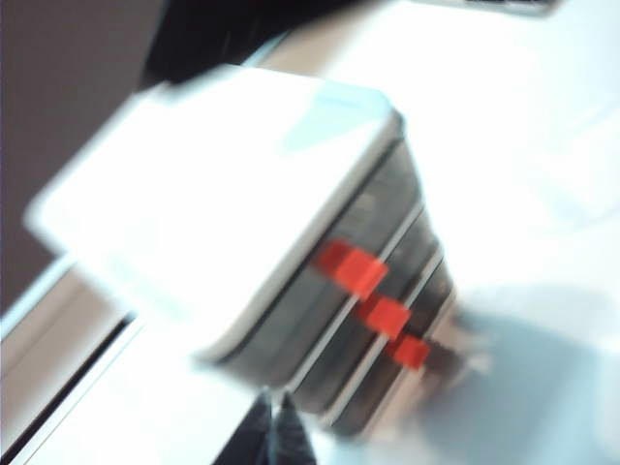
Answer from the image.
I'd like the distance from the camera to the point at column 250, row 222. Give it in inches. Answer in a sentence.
Measured from the camera, the point at column 250, row 222 is 6.5 inches away.
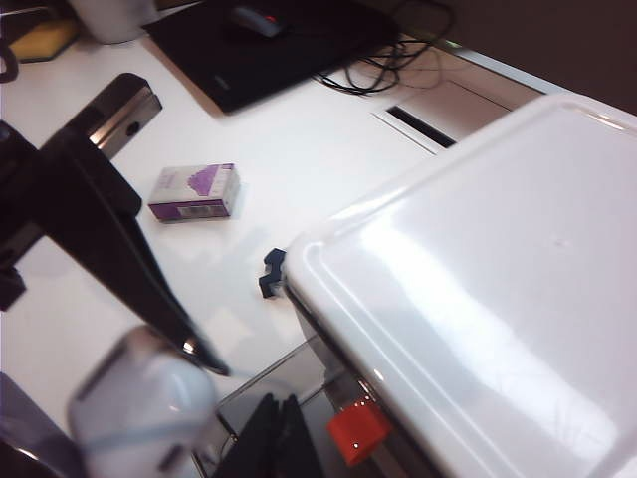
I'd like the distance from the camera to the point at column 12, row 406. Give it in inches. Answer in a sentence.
Measured from the camera, the point at column 12, row 406 is 5.2 inches away.
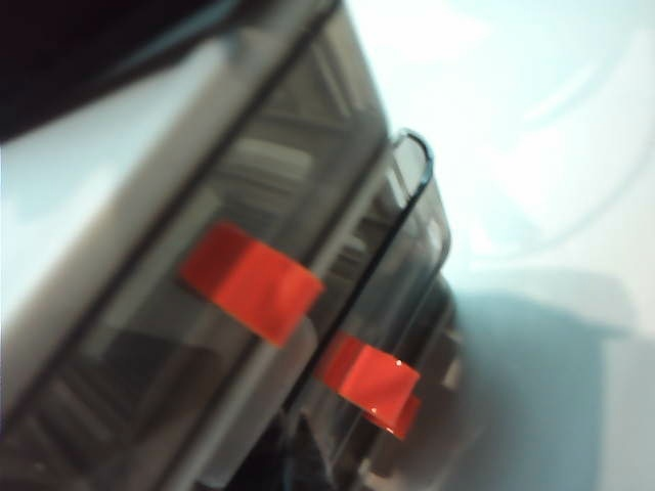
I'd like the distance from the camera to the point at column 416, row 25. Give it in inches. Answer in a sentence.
Measured from the camera, the point at column 416, row 25 is 12.9 inches away.
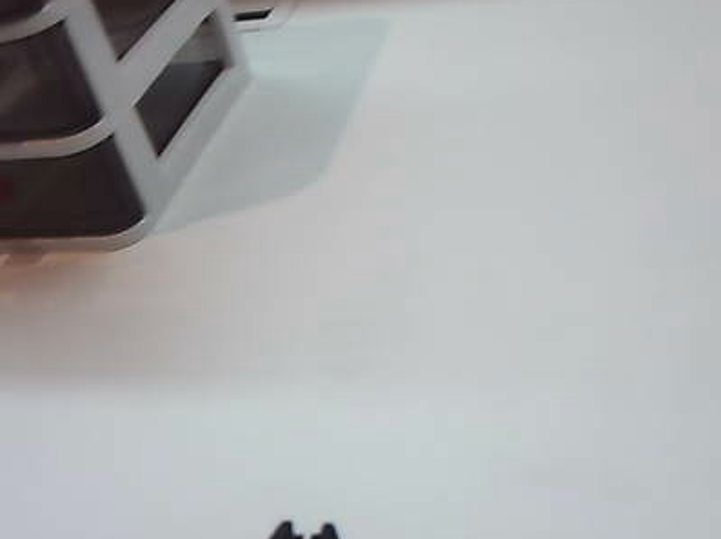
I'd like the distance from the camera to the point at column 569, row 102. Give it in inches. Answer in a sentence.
Measured from the camera, the point at column 569, row 102 is 15.1 inches away.
